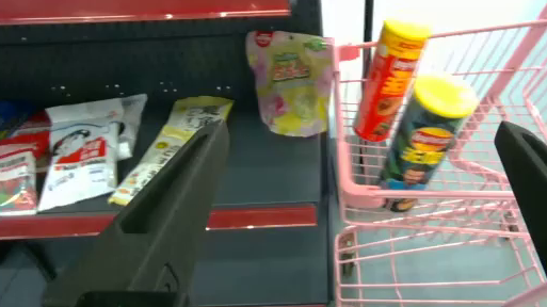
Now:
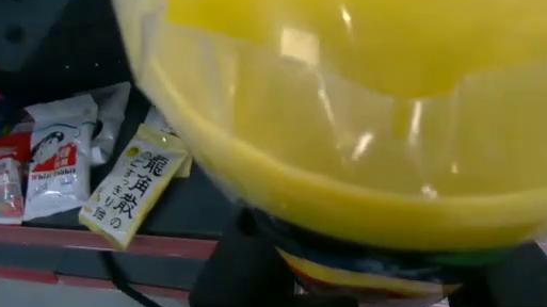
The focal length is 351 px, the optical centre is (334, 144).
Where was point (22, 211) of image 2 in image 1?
[37, 203]
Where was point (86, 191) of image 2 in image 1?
[115, 180]
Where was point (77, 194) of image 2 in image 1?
[107, 182]
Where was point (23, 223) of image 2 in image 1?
[38, 213]
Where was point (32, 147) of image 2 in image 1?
[53, 143]
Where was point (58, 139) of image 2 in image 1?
[83, 135]
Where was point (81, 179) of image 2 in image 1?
[111, 169]
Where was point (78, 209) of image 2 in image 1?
[108, 194]
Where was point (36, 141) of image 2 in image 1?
[58, 138]
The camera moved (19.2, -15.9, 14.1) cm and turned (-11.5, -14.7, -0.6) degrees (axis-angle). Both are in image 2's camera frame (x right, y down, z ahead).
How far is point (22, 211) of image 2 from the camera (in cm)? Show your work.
Same point in image 1: (37, 203)
Lens distortion: small
Without the rotation = (37, 203) rotated by (11.5, 14.7, 0.6) degrees = (168, 126)
Shift in x = 168 − 22 = 146 px
Pixels from centre = 168 − 334 = -166 px
Depth = (focal length × move right − pixels from centre × move ahead) ÷ shift = (351 × 19.2 − (-166) × 14.1) ÷ 146 = (6739.2 − (-2340.6)) ÷ 146 = 9079.8 ÷ 146 = 62.2 cm
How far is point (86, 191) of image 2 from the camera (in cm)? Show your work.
Same point in image 1: (115, 180)
Lens distortion: small
Without the rotation = (115, 180) rotated by (11.5, 14.7, 0.6) degrees = (225, 107)
Shift in x = 225 − 86 = 139 px
Pixels from centre = 225 − 334 = -109 px
Depth = (focal length × move right − pixels from centre × move ahead) ÷ shift = (351 × 19.2 − (-109) × 14.1) ÷ 139 = (6739.2 − (-1536.9)) ÷ 139 = 8276.1 ÷ 139 = 59.5 cm
